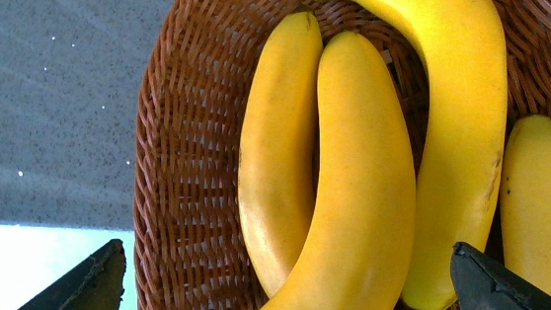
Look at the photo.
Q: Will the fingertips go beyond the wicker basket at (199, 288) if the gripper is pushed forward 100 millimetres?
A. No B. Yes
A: B
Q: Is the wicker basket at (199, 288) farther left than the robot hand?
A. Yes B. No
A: A
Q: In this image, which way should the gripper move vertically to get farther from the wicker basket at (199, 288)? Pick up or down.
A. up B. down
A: A
